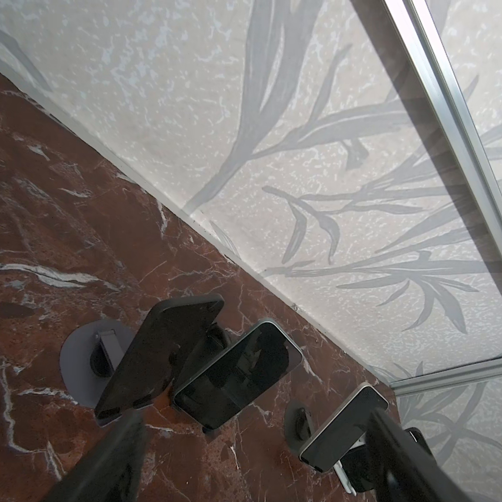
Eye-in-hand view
Query: How long is the black phone at pixel [230, 381] in actual size?
Result: The longest visible dimension of the black phone at pixel [230, 381] is 0.146 m.
Query: What's the 3D distance the round-based stand at pixel [85, 385] to the black phone at pixel [230, 381]?
Result: The round-based stand at pixel [85, 385] and the black phone at pixel [230, 381] are 0.147 m apart.
